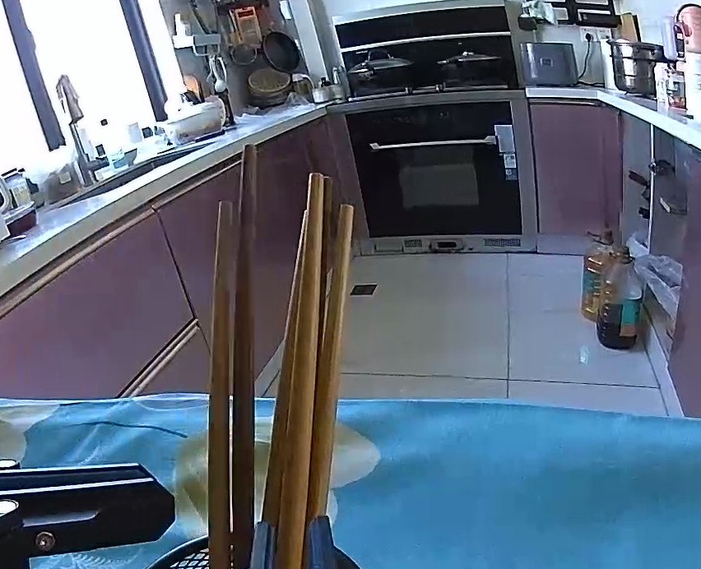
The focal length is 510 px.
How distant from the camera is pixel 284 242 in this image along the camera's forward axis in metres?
1.863

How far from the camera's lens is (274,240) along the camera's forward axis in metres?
1.776

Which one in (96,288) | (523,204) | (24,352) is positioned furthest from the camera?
(523,204)

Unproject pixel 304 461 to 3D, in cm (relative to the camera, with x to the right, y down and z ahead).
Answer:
(-1.2, 4.8, 13.0)

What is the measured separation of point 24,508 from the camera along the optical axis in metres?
0.097

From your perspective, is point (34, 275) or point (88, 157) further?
point (88, 157)

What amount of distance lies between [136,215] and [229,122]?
1.403 m

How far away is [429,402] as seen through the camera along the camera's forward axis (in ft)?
1.046

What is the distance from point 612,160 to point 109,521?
2309 mm

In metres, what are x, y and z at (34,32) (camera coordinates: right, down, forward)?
(-1.123, -1.068, 1.499)

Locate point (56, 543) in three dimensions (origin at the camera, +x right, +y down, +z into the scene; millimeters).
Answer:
(-71, 59, 95)

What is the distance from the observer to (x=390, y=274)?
7.728ft

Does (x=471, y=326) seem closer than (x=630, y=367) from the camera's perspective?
No

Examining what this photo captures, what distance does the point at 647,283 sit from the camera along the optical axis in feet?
4.713

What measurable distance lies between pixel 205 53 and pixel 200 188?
1.315 meters

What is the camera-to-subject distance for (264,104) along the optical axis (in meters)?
2.616

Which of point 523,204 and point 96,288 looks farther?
point 523,204

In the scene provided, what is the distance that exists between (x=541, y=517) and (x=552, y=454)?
0.143ft

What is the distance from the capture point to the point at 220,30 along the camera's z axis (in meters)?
2.401

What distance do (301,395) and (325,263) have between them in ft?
0.131

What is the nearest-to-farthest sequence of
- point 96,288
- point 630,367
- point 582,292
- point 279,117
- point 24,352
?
1. point 24,352
2. point 96,288
3. point 630,367
4. point 582,292
5. point 279,117

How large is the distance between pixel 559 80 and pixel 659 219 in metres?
0.951

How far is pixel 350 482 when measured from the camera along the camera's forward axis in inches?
10.85
